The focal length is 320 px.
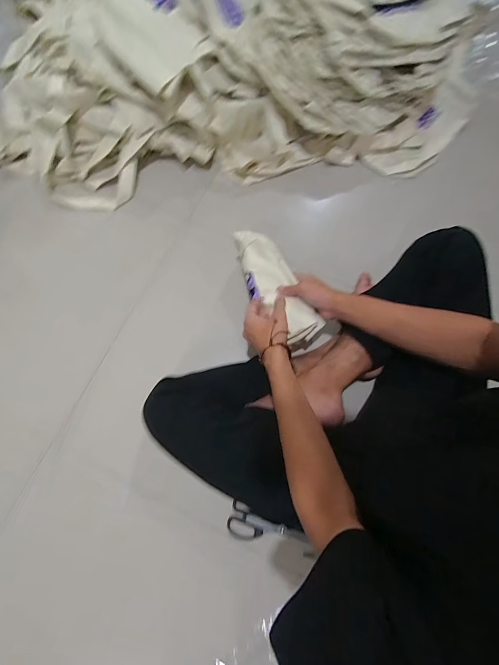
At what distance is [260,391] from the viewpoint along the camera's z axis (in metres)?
0.613

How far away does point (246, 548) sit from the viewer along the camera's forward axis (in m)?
0.607

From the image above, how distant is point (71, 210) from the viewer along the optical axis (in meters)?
0.810

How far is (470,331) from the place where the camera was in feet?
1.540

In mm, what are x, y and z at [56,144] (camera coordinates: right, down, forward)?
(-482, -470, 794)

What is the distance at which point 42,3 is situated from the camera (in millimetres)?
725

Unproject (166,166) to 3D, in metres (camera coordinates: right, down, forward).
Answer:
(-0.216, -0.430, 0.826)

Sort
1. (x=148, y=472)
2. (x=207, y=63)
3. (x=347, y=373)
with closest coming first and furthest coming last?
(x=347, y=373) < (x=148, y=472) < (x=207, y=63)

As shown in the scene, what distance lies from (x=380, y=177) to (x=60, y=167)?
0.828m

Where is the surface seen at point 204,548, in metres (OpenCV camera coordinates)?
(-0.088, 0.423, 0.623)

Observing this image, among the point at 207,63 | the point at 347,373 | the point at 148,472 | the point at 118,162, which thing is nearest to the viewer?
the point at 347,373

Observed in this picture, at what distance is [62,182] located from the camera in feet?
2.702

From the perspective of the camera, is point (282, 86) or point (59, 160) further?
point (59, 160)

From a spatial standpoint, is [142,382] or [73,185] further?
[73,185]

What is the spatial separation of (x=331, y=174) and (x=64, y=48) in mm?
667

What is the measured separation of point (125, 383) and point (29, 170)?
0.644 m

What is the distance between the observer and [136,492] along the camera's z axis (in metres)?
0.643

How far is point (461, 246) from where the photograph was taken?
1.978ft

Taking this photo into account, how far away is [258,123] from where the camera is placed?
82.7 cm

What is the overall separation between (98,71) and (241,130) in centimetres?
34.3

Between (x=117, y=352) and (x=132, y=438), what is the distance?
182 mm

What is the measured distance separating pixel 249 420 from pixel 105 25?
84.2 cm
